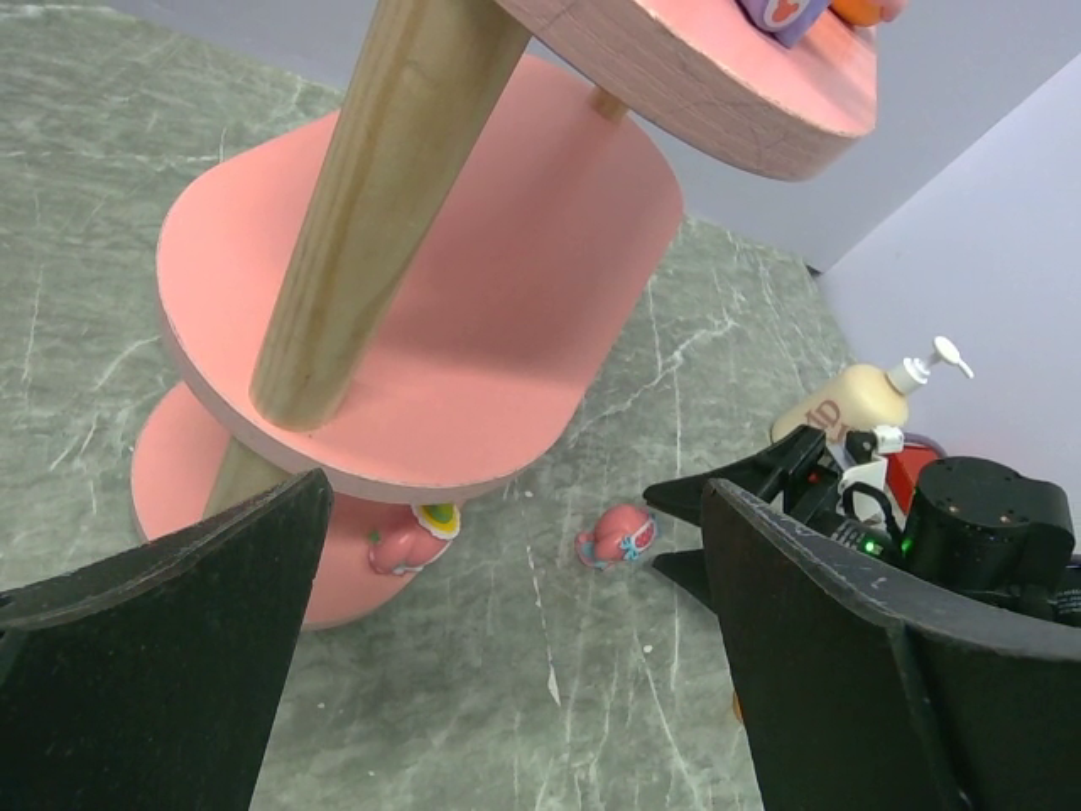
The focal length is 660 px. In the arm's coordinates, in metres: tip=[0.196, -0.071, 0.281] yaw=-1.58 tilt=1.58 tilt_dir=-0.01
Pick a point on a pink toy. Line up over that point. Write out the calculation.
Pink toy: at (625, 531)
Going straight down, the gripper lands at: (261, 741)
Error right in the picture: about 0.197 m
Error up in the picture: about 0.150 m
Picture right, in the arm's axes = (cos(yaw), sin(yaw)) = (cos(-1.58), sin(-1.58)) = (-0.009, -1.000)
Picture up, in the arm's axes = (-sin(yaw), cos(yaw)) = (1.000, -0.009)
Move = error right * picture right + error up * picture up = 0.197 * (-0.009, -1.000) + 0.150 * (1.000, -0.009) = (0.148, -0.198) m
Target = tip + move = (0.196, -0.071) + (0.148, -0.198) = (0.344, -0.269) m
Length of the move = sqrt(0.148^2 + (-0.198)^2) = 0.247 m
Lined up to begin with (within 0.02 m)? 0.247 >= 0.02, so no
